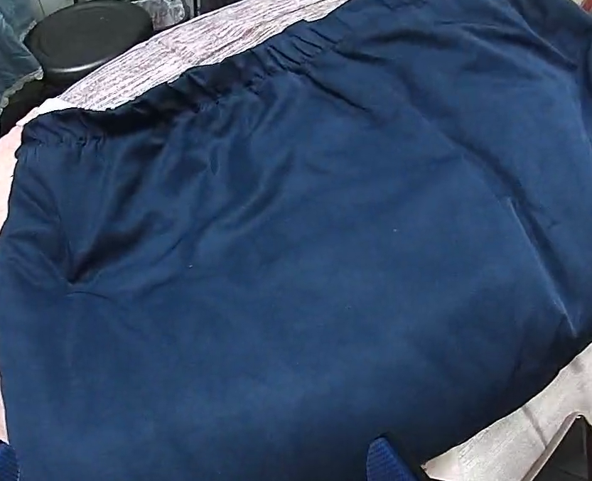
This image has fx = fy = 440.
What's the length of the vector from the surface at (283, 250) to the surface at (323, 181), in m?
~0.049 m
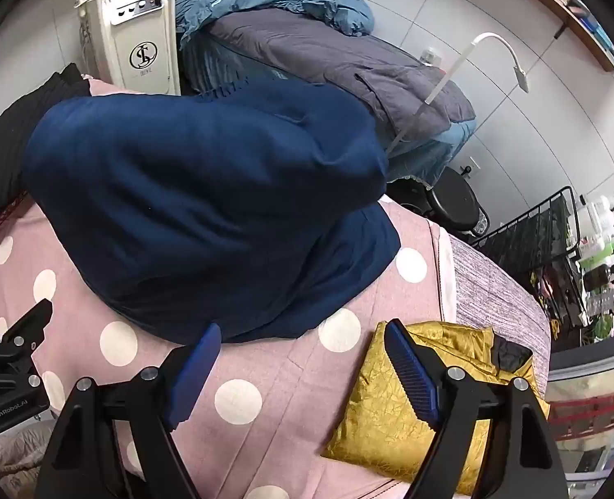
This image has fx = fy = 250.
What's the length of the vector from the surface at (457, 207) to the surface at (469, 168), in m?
~0.392 m
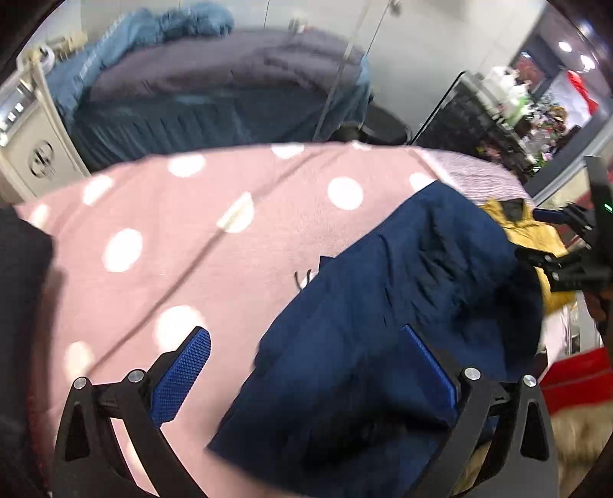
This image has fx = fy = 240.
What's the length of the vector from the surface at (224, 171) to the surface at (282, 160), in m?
~0.103 m
